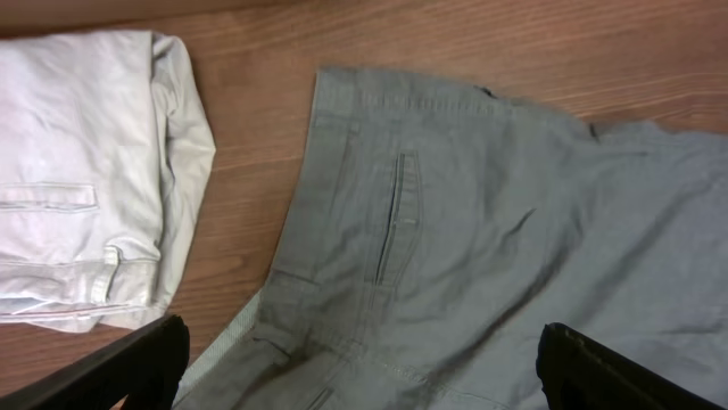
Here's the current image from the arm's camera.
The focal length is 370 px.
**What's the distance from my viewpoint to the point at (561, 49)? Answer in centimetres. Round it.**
It's roughly 39 cm from the lens.

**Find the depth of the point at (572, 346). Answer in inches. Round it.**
Looks like 3 in.

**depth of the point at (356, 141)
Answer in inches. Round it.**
It's 15 in away.

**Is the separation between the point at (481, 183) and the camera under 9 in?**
no

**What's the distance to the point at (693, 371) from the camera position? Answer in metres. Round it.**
Roughly 0.37 m from the viewpoint.

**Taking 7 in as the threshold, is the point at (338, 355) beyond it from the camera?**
yes

